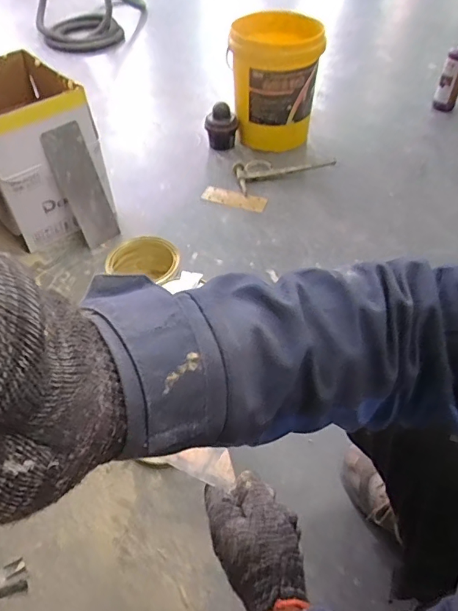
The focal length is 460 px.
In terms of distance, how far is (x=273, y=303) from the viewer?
0.825 ft

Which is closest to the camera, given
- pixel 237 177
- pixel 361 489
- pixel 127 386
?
pixel 127 386

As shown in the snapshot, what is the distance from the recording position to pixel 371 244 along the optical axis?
49.99 inches

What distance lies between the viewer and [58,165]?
1141 mm

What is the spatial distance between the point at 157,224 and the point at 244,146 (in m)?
0.497

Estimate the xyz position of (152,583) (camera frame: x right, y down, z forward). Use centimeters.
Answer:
(-12.1, 44.2, 74.8)

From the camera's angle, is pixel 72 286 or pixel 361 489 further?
pixel 72 286

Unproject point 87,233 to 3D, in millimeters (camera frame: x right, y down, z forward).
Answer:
(-386, -196, 1260)

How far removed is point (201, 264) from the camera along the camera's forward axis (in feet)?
4.047

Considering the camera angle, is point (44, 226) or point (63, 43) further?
point (63, 43)

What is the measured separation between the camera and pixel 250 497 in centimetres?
43.3

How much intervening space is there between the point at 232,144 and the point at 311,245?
58.8 centimetres

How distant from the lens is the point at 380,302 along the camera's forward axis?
27.2 centimetres

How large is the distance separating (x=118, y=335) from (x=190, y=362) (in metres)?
0.034

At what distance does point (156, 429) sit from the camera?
0.199m

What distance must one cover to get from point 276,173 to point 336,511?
1.003m

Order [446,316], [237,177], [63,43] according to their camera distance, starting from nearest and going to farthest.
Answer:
[446,316]
[237,177]
[63,43]

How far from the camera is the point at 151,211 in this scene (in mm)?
1318

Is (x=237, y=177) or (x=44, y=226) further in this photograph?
(x=237, y=177)

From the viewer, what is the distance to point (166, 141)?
154.9 centimetres

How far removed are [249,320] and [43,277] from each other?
3.494 ft

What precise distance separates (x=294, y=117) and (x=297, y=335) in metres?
1.485

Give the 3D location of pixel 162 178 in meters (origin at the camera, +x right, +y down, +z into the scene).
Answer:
(-0.209, -0.396, 1.432)
